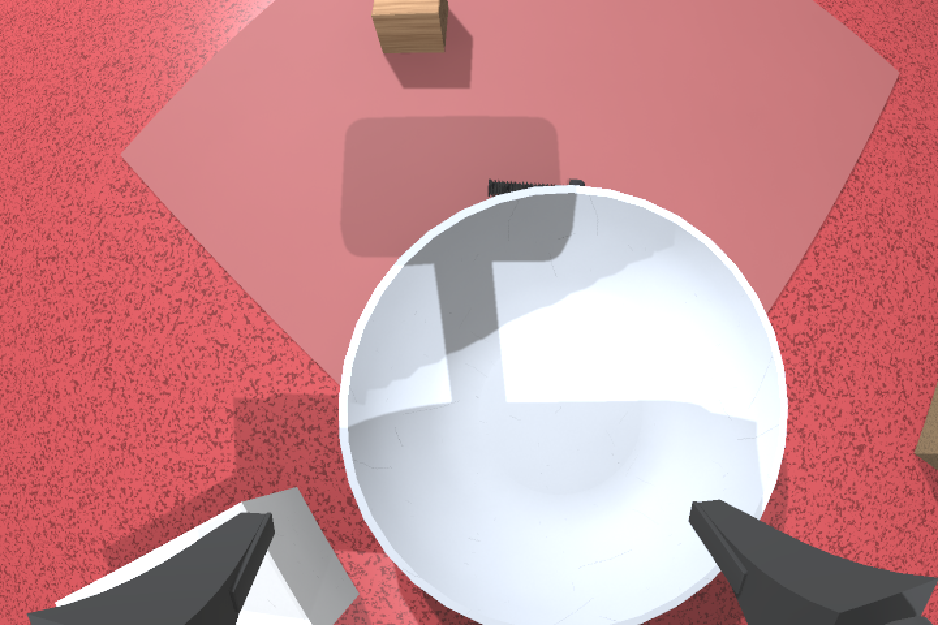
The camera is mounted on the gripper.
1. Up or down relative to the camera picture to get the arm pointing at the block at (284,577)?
Down
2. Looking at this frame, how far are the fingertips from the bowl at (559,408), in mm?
87 millimeters
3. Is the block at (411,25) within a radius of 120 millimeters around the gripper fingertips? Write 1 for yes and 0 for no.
0
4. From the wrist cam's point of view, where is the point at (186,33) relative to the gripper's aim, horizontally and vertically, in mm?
Left: 157 millimeters, up: 174 millimeters
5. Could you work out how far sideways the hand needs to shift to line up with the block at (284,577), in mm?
Left: 61 millimeters
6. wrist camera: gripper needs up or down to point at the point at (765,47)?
Up
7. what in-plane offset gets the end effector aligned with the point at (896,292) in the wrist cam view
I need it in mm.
Right: 206 millimeters, up: 42 millimeters
